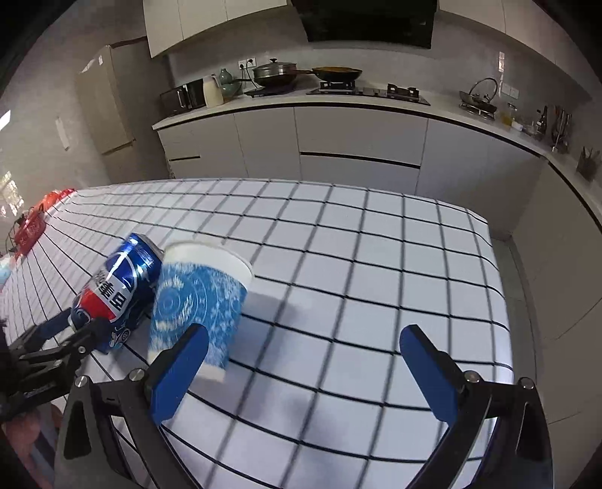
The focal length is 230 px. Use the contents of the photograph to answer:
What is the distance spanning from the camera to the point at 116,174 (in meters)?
1.68

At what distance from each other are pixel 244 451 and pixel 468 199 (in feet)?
5.27

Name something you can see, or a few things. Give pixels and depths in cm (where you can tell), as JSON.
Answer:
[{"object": "can", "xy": [117, 290], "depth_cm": 13.9}, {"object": "cup", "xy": [199, 297], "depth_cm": 12.7}, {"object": "red basket", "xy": [32, 226]}, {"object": "table", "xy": [376, 263], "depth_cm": 20.1}]

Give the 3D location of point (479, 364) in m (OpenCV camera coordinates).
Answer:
(0.137, 0.082, 0.126)

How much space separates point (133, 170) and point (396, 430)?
7.742 feet

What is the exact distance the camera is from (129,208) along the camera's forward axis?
33.5 cm

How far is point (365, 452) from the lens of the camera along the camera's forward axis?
103mm

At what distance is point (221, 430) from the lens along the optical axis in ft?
0.39

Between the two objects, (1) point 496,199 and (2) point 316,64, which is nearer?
(1) point 496,199

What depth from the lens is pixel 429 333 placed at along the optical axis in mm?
152

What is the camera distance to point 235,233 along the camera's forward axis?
0.807ft

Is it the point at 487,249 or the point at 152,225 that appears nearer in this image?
the point at 487,249

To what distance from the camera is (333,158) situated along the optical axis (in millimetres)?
1311

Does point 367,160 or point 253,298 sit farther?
point 367,160

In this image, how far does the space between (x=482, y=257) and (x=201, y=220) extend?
0.33 metres

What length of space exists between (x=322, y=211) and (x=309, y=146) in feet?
4.00

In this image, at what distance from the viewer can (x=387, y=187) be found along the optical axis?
4.426 feet

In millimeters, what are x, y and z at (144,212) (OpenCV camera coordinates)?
(-262, -78, 313)
